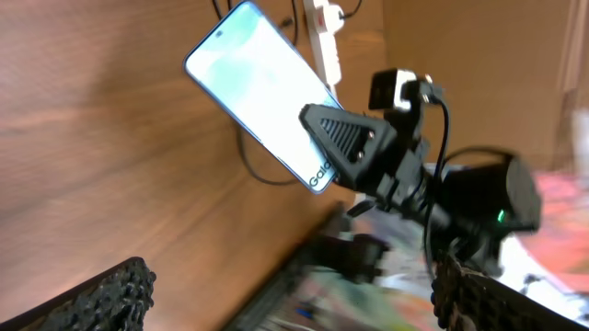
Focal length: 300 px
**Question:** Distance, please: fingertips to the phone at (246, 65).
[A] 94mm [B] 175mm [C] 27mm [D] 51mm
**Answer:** [B]

